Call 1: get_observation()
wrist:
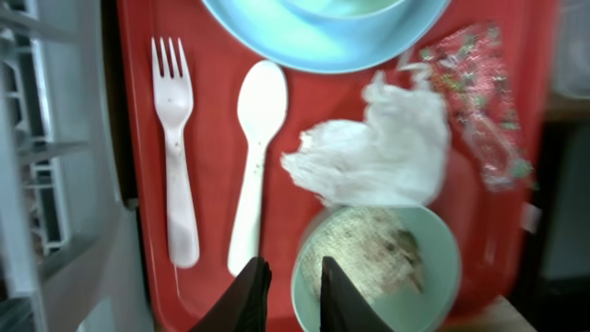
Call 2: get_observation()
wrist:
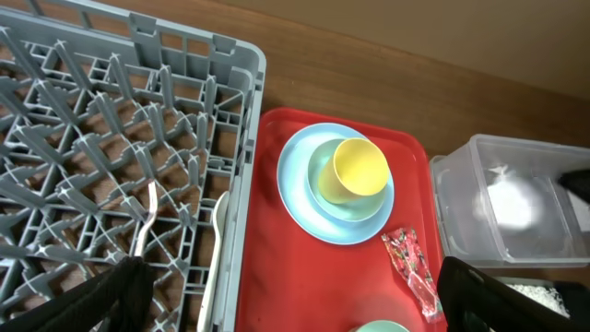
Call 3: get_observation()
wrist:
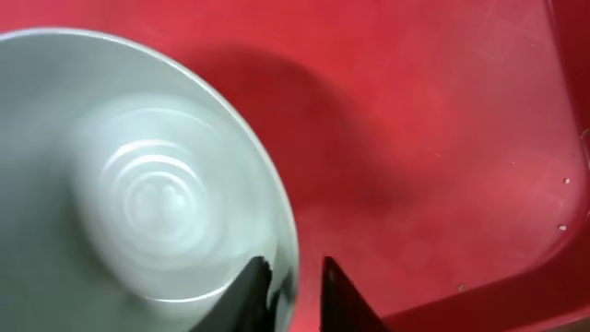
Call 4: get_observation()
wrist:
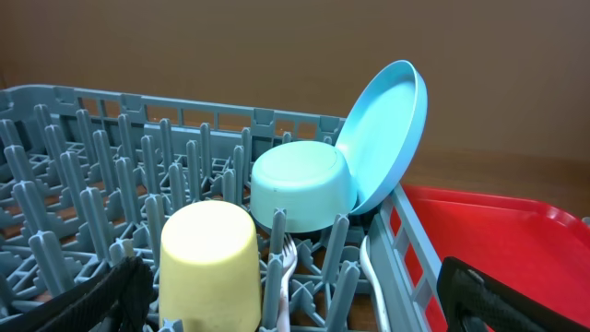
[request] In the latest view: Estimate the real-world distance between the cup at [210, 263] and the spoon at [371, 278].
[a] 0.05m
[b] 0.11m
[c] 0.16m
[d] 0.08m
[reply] c
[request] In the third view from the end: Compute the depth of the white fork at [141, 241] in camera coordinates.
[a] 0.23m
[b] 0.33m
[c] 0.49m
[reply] b
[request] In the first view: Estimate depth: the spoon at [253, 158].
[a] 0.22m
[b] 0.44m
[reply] a
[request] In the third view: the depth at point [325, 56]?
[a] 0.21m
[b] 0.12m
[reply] b
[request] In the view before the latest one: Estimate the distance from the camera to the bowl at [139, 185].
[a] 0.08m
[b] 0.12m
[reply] b
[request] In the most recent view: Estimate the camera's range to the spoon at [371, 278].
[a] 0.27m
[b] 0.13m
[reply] a
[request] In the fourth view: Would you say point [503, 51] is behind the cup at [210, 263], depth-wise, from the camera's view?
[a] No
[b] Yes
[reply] b
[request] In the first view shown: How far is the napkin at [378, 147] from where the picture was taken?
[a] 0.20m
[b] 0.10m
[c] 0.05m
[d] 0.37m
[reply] a
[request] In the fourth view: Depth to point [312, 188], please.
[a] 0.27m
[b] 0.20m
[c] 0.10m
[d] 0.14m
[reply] a
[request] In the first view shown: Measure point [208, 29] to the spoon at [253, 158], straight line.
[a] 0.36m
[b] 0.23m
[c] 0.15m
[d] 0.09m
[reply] d
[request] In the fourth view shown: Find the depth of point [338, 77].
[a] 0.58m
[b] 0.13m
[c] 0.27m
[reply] a
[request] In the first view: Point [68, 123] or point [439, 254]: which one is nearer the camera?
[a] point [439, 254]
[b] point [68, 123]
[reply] b
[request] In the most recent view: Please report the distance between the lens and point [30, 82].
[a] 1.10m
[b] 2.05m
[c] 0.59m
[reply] c
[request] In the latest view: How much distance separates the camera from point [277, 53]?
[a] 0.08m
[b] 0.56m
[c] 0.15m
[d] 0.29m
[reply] b
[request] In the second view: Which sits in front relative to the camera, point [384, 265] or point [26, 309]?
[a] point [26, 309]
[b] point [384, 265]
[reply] a
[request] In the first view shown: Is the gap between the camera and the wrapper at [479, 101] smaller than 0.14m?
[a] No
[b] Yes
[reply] a
